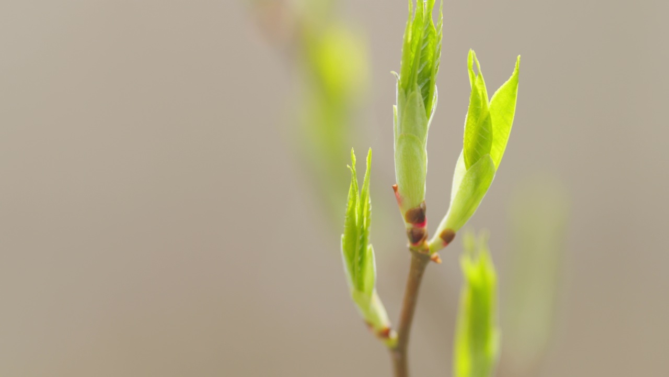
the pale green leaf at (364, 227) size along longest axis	0.018 m
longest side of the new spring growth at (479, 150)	0.025 m
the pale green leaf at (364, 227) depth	0.097 m
